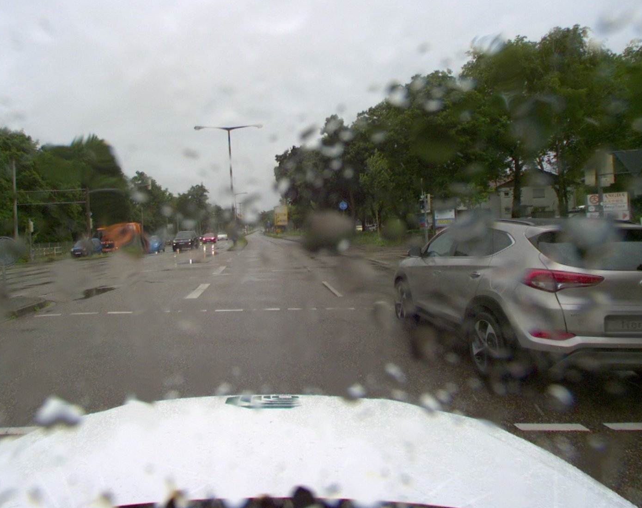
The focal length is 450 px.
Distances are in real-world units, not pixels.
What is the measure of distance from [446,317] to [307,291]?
5.27m

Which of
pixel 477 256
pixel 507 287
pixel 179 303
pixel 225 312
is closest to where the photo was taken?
pixel 507 287

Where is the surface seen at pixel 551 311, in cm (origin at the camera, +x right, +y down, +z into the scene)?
(183, 45, 403)

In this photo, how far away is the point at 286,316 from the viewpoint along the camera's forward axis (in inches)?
308

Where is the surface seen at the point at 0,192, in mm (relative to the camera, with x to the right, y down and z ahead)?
(-36671, -6846, 46153)

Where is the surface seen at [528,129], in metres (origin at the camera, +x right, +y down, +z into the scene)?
(20.85, -12.76, 49.19)

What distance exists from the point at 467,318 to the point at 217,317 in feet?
13.6

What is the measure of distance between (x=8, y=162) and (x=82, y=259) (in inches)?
1149

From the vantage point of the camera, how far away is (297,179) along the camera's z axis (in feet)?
173

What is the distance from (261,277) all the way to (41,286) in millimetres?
7045

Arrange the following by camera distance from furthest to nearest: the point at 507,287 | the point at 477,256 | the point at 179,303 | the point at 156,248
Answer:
the point at 156,248 → the point at 179,303 → the point at 477,256 → the point at 507,287

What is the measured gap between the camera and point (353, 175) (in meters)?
41.3

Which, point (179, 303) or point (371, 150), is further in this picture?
point (371, 150)

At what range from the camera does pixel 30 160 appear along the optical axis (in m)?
53.2

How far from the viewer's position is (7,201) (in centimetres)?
4626

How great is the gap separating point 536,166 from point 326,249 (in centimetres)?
3054

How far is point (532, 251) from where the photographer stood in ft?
14.3

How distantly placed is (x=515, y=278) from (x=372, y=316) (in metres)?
3.79

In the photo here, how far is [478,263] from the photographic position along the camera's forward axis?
5.14 meters

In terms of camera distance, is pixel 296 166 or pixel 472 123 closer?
pixel 472 123

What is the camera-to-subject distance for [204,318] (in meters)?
7.48

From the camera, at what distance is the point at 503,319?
4.32 m

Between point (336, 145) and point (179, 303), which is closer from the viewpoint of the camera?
point (179, 303)
